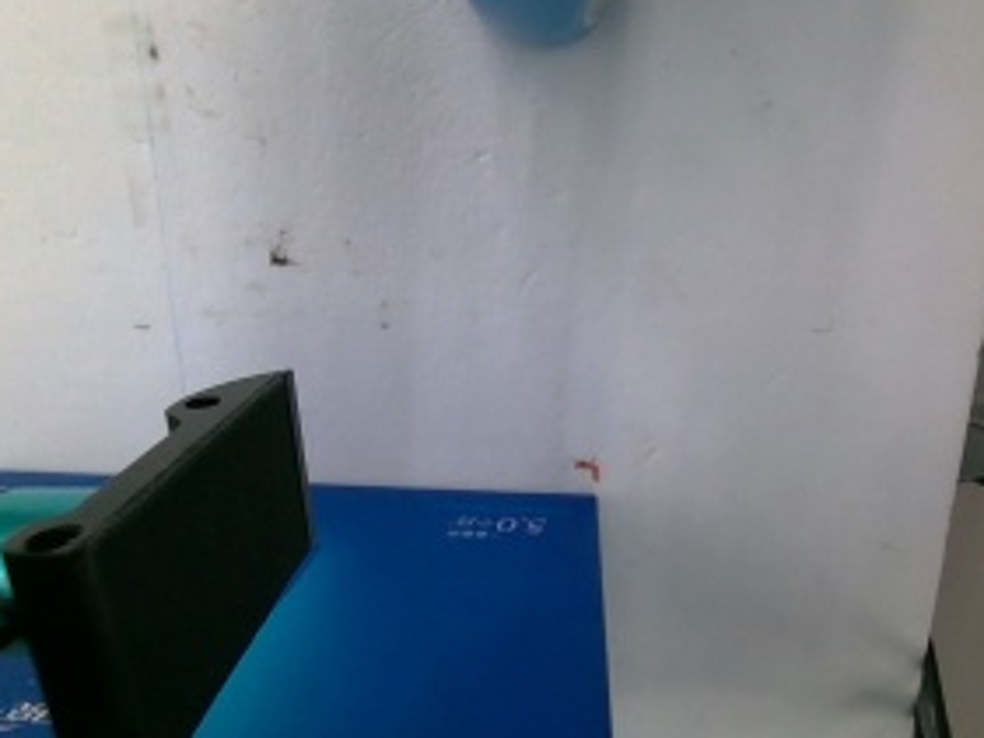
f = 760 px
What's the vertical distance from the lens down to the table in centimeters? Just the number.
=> 27.1
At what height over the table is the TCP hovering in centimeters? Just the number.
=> 16.4
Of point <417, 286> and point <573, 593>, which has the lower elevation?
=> point <417, 286>
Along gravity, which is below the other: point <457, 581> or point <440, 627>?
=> point <457, 581>
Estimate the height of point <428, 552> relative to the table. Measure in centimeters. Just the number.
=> 4.8
